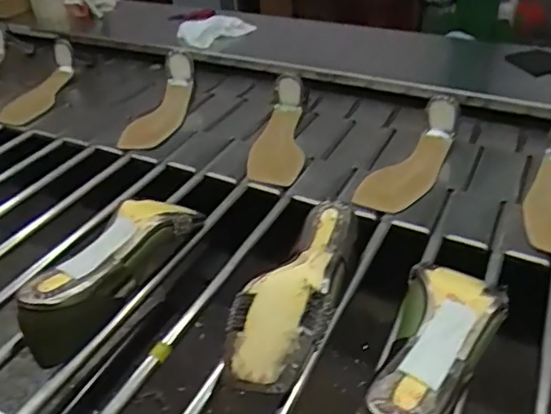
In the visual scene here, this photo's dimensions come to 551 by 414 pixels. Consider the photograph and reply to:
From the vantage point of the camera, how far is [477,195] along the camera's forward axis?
69.2 cm

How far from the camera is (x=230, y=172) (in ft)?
2.459

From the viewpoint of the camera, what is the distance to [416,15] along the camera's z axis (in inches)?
104.23

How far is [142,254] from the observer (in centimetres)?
55.7

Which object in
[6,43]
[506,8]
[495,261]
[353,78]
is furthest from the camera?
[506,8]

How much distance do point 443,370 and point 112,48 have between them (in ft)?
2.864

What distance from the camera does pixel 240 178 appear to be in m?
0.725

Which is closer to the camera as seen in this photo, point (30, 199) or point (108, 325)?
point (108, 325)

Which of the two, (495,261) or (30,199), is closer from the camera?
(495,261)

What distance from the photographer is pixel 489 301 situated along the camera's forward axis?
0.456 m

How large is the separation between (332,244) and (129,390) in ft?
0.748

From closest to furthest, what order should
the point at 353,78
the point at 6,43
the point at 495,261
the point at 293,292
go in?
the point at 293,292 → the point at 495,261 → the point at 353,78 → the point at 6,43

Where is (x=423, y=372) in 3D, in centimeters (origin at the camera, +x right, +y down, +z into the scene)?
(11.1, 12.4, 41.4)

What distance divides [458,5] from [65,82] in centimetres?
213.8

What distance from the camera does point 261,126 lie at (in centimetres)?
83.7

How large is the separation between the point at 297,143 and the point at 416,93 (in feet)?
0.764

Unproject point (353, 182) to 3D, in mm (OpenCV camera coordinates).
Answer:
(102, -33, 727)

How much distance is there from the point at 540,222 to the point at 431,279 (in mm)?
214

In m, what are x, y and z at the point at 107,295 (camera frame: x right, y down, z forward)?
(-0.162, 0.085, 0.532)

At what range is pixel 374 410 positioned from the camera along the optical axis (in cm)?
38.8

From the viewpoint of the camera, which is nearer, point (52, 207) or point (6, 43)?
point (52, 207)

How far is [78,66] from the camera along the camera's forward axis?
100.9 cm

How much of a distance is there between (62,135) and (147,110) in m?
0.135
